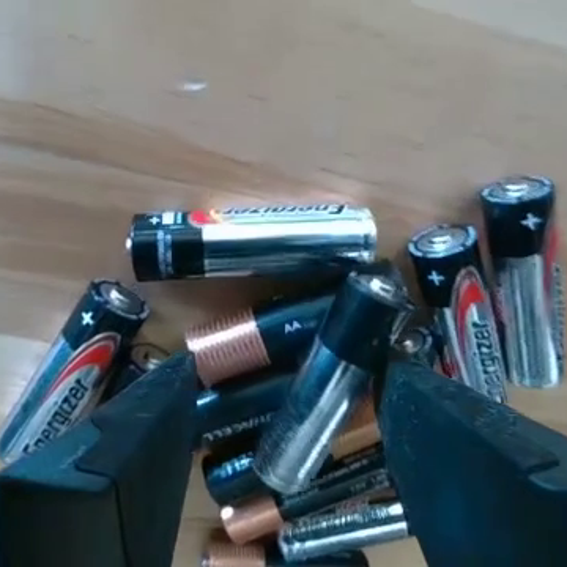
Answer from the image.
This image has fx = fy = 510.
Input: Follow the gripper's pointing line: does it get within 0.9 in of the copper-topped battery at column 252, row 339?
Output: yes
